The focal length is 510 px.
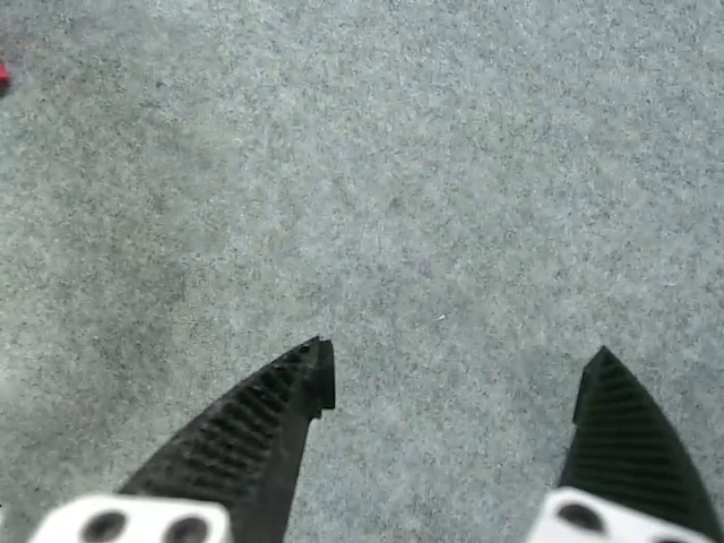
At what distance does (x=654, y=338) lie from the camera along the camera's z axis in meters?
0.26

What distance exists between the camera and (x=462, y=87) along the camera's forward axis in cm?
28.2

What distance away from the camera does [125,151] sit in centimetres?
28.1

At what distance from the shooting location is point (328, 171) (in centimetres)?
27.8

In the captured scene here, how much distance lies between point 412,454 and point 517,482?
0.175 ft

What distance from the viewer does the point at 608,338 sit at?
0.26m

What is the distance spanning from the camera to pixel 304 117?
28.2 centimetres

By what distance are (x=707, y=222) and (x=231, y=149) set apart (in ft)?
0.84

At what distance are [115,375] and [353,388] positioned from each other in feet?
0.40

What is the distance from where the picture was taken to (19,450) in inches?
10.32

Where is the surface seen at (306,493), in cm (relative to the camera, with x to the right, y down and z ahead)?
(-2.5, 11.5, 25.8)

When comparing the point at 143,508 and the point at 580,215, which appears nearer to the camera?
the point at 143,508

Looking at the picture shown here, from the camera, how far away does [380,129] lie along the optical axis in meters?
0.28

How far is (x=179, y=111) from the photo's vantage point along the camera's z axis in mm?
283

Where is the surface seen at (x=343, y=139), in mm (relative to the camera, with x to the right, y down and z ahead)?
(-7, -68, 280)

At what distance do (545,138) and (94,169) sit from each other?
0.24 meters

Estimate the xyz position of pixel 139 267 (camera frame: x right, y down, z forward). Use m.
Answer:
(-0.114, 0.002, 0.273)

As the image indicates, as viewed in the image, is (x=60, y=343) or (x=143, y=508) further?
(x=60, y=343)

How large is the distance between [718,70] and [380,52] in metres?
0.18

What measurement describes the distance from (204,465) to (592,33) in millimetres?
297
